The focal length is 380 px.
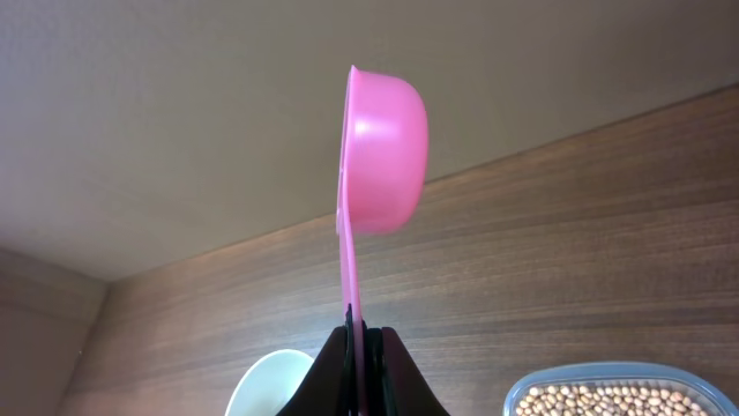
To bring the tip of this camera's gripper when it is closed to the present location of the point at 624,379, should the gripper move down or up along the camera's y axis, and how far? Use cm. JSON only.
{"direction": "down", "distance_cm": 10.3}

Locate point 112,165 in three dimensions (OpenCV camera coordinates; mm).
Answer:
(-385, -63, 565)

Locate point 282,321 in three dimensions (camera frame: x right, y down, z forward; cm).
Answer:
(-13.6, 18.7, 61.1)

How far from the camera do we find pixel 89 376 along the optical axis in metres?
0.857

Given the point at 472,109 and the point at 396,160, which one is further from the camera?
the point at 472,109

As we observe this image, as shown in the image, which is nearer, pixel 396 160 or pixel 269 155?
pixel 396 160

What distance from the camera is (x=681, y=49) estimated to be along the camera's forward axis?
0.376m

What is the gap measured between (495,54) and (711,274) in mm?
293

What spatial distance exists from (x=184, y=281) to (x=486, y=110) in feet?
2.362

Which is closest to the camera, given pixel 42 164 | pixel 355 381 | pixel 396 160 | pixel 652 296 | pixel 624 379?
pixel 355 381

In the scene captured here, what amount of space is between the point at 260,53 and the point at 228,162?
0.679ft

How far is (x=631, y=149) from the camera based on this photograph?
1.437 ft

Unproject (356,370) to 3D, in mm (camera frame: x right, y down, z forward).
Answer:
(-2, 35, 80)

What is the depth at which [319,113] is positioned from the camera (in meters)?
0.465

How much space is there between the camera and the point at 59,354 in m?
0.884

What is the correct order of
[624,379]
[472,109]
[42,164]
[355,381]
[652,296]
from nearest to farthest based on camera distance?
[355,381], [624,379], [652,296], [472,109], [42,164]

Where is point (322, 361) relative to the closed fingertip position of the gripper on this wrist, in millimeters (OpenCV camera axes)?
(-8, -5, -22)

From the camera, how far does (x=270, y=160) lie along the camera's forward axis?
54.4cm

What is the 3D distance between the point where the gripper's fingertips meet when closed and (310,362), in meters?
0.363

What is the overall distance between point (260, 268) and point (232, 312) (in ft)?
0.305

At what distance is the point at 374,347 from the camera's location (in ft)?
0.271

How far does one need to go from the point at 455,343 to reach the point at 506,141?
269mm

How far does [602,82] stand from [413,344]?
0.377 meters

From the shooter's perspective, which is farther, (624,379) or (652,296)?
(652,296)

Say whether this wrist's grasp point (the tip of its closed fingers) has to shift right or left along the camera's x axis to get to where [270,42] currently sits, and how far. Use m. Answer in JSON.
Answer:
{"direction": "left", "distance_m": 0.097}

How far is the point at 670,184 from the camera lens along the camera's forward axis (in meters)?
0.400

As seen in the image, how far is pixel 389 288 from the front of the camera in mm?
530
